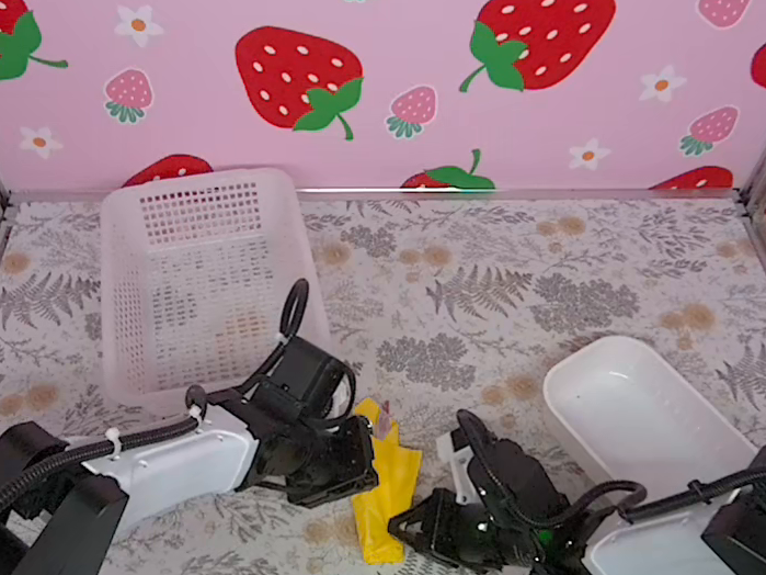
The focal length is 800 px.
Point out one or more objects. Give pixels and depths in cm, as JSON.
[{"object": "white rectangular plastic tray", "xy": [608, 403], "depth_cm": 100.7}]
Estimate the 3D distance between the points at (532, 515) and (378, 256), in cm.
52.5
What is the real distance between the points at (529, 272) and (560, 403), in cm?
24.5
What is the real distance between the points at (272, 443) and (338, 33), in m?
0.61
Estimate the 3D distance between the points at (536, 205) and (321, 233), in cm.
33.4
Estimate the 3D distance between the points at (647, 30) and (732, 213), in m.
0.34
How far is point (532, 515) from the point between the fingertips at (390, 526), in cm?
22.4
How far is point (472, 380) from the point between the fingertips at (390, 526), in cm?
22.7
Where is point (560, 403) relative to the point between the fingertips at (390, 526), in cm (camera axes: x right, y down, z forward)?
21.0, -12.8, 6.5
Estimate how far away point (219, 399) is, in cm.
68.8
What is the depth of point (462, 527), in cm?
80.7
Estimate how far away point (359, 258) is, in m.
1.17
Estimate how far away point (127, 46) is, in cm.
107.7
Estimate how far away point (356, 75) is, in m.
1.13
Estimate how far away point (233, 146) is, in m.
1.22
